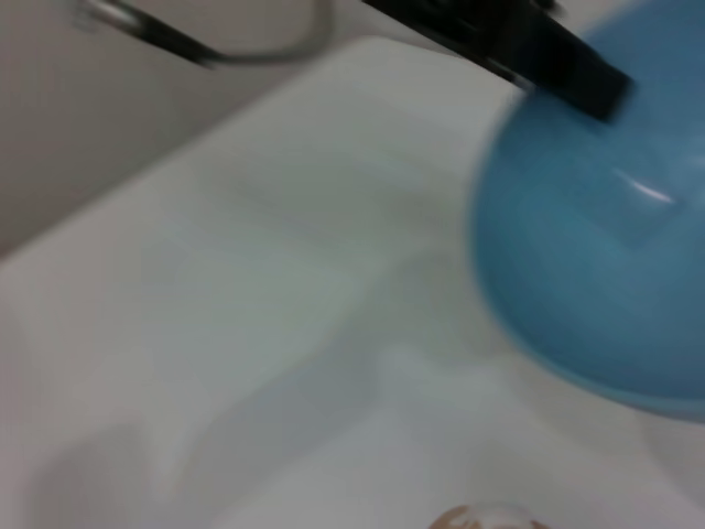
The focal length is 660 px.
1. i need the depth for the surface at x=473, y=306
Give it in centimetres.
about 39.1 cm
2. Is it the case that the surface at x=67, y=462 lies farther from the camera than the surface at x=687, y=488? Yes or no?
yes
3. What depth does the camera see the surface at x=505, y=474 at? Give it in centimetres.
about 31.3 cm
